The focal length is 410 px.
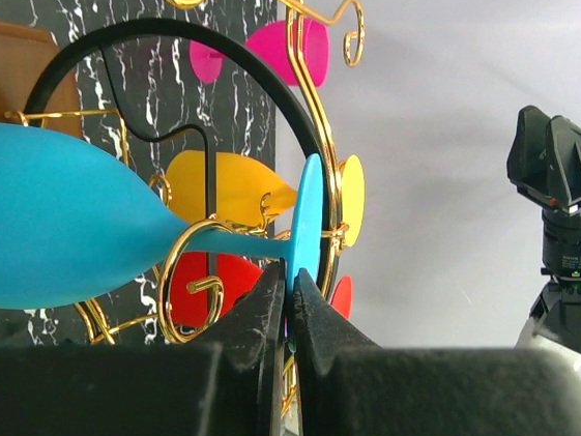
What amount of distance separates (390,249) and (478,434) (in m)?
0.801

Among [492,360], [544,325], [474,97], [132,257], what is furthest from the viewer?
[474,97]

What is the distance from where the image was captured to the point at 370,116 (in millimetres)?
759

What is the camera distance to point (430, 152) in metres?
0.733

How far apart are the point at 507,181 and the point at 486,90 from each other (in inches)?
6.27

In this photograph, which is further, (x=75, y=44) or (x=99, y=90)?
(x=99, y=90)

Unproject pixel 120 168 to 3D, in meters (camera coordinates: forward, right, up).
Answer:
(0.168, -0.070, 0.021)

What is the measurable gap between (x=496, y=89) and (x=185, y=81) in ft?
1.638

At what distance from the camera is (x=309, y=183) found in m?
0.149

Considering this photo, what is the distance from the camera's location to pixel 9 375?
0.104 feet

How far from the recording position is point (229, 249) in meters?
0.161

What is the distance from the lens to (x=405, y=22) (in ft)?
2.290

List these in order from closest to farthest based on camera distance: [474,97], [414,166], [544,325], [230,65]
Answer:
[544,325] → [230,65] → [474,97] → [414,166]

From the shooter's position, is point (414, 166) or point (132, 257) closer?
point (132, 257)

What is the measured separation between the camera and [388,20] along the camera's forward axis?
0.707 meters

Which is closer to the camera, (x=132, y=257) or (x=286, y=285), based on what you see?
(x=286, y=285)

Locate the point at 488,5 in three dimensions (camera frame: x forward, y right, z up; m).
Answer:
(0.645, 0.319, 0.342)

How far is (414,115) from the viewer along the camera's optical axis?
72.7cm

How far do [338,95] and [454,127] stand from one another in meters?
0.220

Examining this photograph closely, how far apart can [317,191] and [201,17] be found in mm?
476

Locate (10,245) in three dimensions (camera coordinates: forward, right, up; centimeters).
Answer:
(13.9, -9.7, -1.0)

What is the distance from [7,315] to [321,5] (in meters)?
0.689

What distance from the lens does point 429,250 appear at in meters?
0.775
